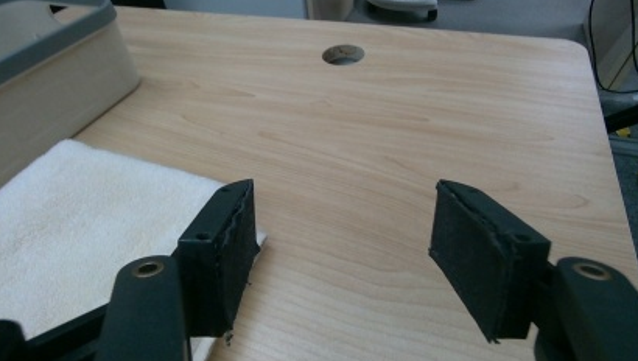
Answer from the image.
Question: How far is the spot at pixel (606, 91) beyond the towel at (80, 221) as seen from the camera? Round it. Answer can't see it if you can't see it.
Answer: Approximately 42 inches.

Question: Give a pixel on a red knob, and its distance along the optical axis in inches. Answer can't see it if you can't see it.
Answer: can't see it

